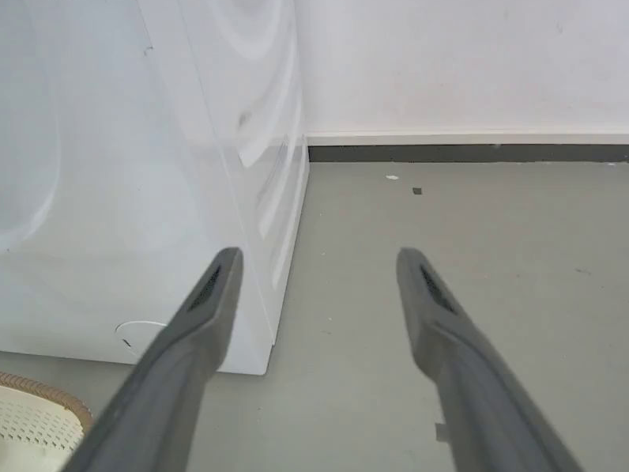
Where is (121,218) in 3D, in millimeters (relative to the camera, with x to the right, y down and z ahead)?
(-154, -14, 307)

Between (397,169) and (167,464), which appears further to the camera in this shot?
(397,169)

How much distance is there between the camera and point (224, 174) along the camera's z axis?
327 mm

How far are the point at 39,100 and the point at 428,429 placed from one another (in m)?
0.496

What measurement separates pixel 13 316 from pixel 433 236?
61.7 centimetres

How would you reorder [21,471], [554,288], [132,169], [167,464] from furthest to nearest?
[554,288] > [21,471] > [132,169] > [167,464]

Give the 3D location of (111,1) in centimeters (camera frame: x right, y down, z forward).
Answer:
(-10.4, -12.0, 19.4)

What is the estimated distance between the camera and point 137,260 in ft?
1.123

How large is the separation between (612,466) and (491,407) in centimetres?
50.0

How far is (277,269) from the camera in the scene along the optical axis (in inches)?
21.65

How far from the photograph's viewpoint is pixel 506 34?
2.111 feet

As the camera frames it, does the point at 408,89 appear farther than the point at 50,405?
Yes

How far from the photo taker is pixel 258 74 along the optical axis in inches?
16.91

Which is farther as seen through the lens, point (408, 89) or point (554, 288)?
point (408, 89)

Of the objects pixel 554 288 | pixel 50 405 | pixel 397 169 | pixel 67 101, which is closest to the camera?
pixel 67 101

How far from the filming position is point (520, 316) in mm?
552

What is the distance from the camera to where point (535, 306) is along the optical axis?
561mm

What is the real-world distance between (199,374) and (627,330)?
637mm

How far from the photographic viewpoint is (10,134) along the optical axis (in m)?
0.287

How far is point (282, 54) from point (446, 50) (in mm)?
308

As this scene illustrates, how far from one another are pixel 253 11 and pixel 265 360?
0.395 m

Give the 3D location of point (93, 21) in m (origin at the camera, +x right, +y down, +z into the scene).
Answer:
(-0.118, -0.114, 0.202)

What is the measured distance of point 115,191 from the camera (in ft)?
0.939
